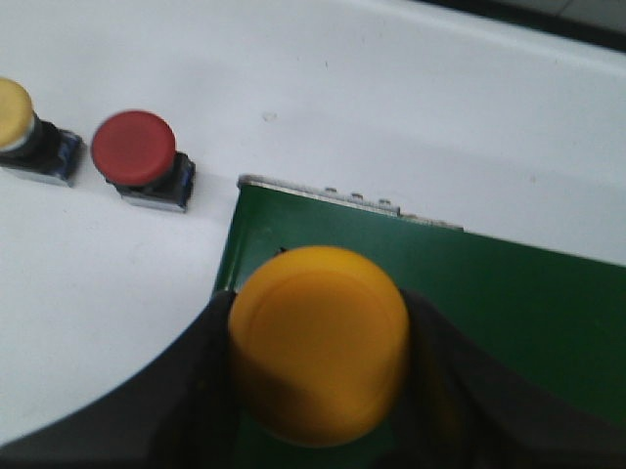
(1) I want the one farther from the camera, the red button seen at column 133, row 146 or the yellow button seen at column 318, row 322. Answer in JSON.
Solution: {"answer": "red button"}
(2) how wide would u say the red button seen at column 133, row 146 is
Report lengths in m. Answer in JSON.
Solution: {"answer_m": 0.037}
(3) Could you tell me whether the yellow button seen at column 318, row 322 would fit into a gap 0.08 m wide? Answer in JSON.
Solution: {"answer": true}
